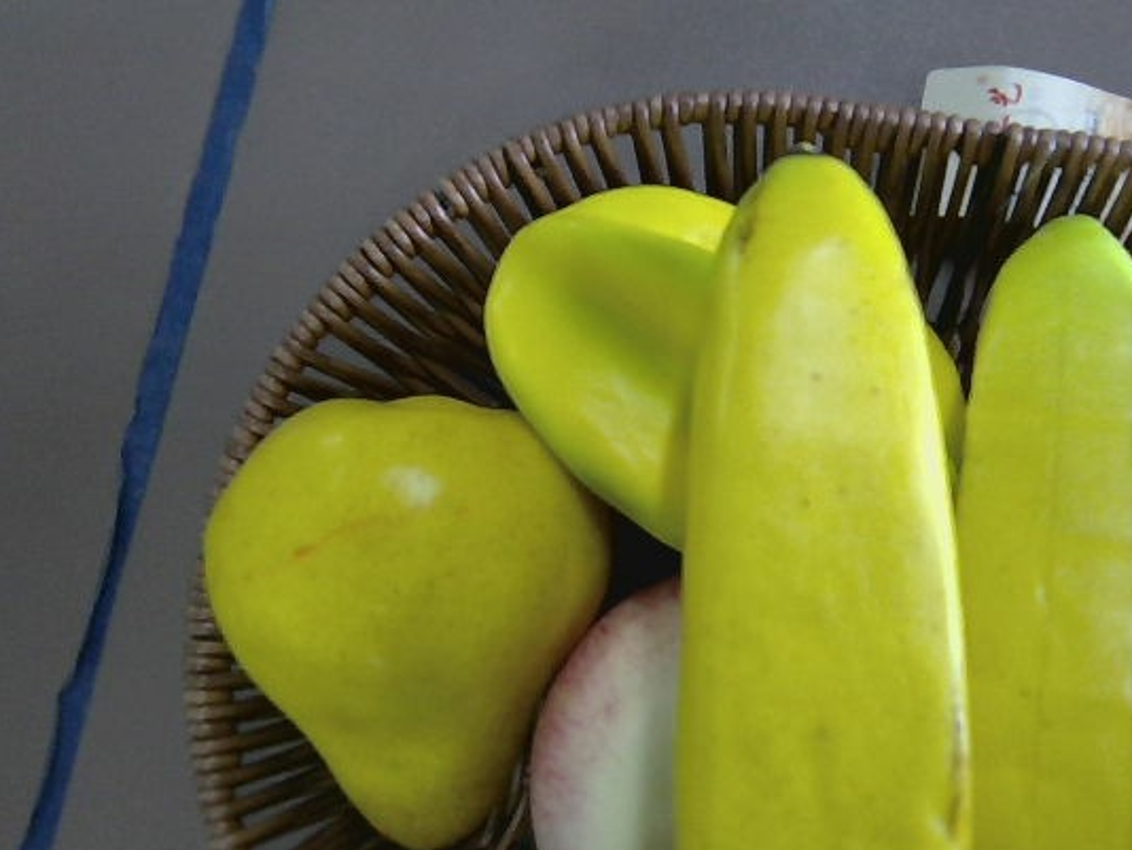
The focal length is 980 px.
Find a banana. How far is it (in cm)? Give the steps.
Position in the image: (819, 717)
Edge pixels: (685, 552), (954, 552)
Size in the image = 954 - 685 = 269 px
Real size: about 3.3 cm
Distance = focal length * real size / size in the image = 980 * 3.3 / 269 = 12.0 cm
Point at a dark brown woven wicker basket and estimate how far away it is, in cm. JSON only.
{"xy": [391, 329], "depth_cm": 21.9}
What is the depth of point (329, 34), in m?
0.263
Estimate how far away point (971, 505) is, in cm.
14.0
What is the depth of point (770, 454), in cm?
11.9
